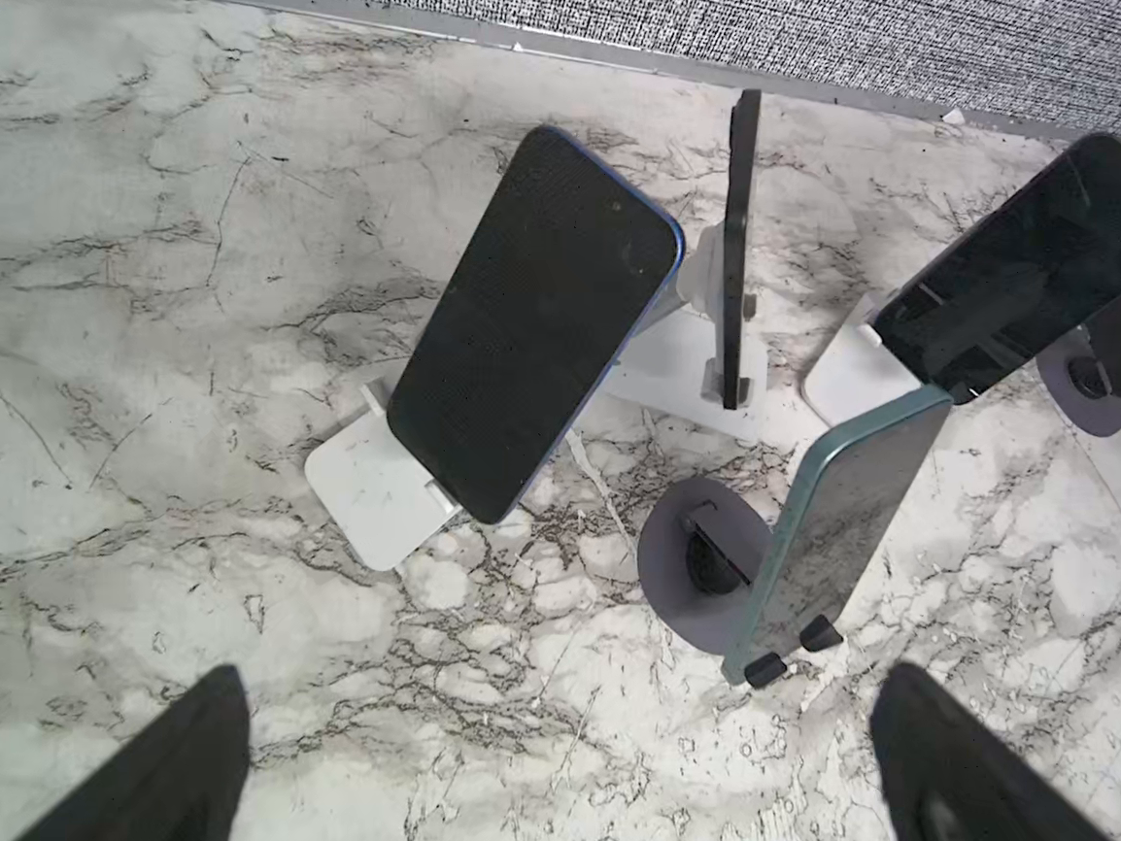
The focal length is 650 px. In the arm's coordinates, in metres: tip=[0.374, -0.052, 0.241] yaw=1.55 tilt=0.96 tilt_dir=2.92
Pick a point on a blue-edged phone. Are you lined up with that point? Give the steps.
Blue-edged phone: pixel (865, 458)
Where the gripper would land if lowered straight down: (407, 691)
Error right in the picture ≈ 0.135 m
Error up in the picture ≈ 0.067 m
Picture right, in the arm's axes = (cos(yaw), sin(yaw)) = (cos(1.55), sin(1.55)) = (0.021, 1.000)
Picture up, in the arm's axes = (-sin(yaw), cos(yaw)) = (-1.000, 0.021)
Move = error right · picture right + error up · picture up = 0.135 · (0.021, 1.000) + 0.067 · (-1.000, 0.021) = (-0.064, 0.136) m
Goal = tip + move = (0.374, -0.052) + (-0.064, 0.136) = (0.310, 0.084) m
Distance to move = √((-0.064)² + 0.136²) = 0.150 m
Lined up (within 0.02 m)? 0.150 ≥ 0.02, so no
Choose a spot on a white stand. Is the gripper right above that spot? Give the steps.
White stand: pixel (386, 499)
Where the gripper would land if lowered straight down: (407, 691)
Error right in the picture ≈ -0.019 m
Error up in the picture ≈ 0.078 m
Picture right, in the arm's axes = (cos(yaw), sin(yaw)) = (cos(1.55), sin(1.55)) = (0.021, 1.000)
Picture up, in the arm's axes = (-sin(yaw), cos(yaw)) = (-1.000, 0.021)
Move = error right · picture right + error up · picture up = -0.019 · (0.021, 1.000) + 0.078 · (-1.000, 0.021) = (-0.078, -0.017) m
Goal = tip + move = (0.374, -0.052) + (-0.078, -0.017) = (0.296, -0.069) m
Distance to move = √((-0.078)² + (-0.017)²) = 0.080 m
Lined up (within 0.02 m)? 0.080 ≥ 0.02, so no
